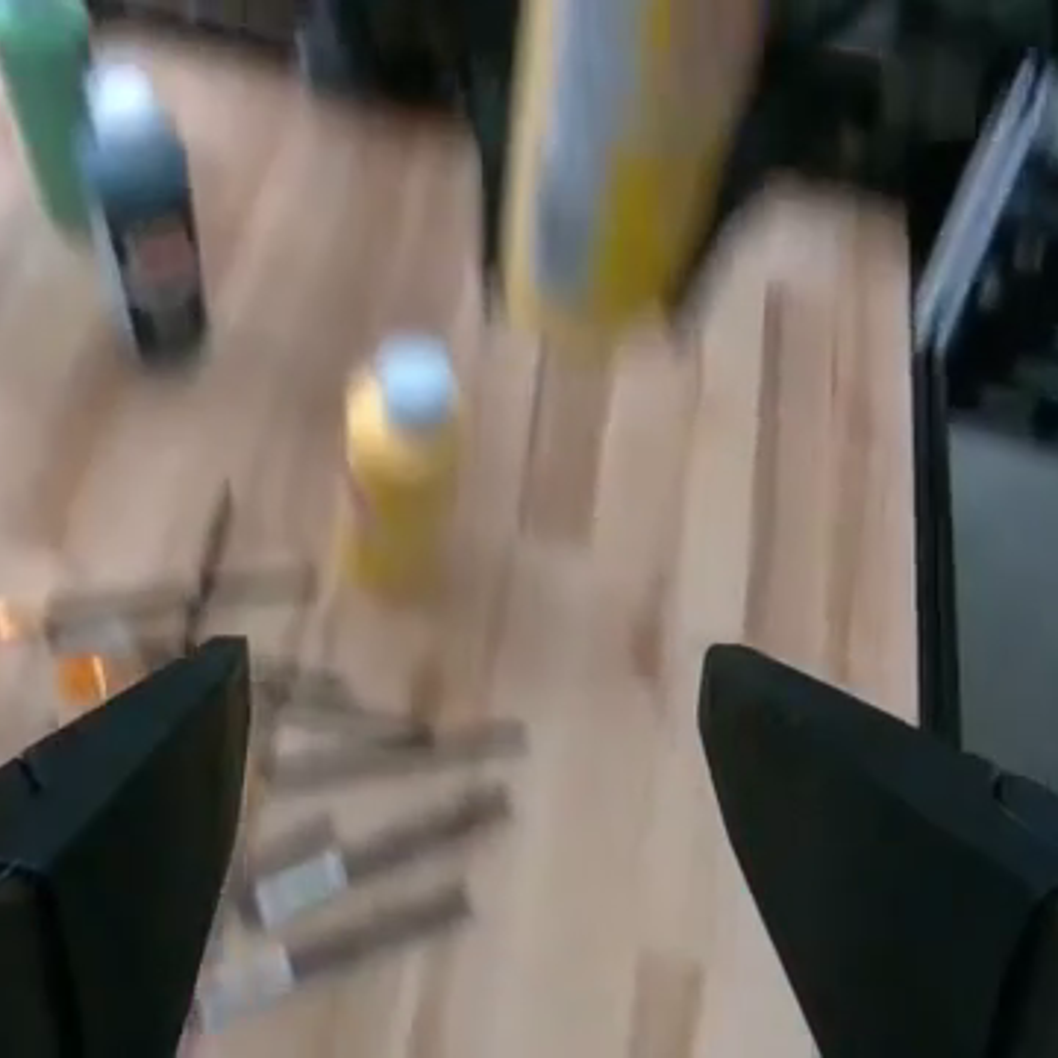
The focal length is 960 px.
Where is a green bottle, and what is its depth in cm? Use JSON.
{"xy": [57, 72], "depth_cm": 46.6}
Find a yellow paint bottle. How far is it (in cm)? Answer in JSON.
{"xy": [404, 392], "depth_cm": 35.1}
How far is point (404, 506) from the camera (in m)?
0.396
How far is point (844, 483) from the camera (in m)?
0.542
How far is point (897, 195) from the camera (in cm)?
63.6
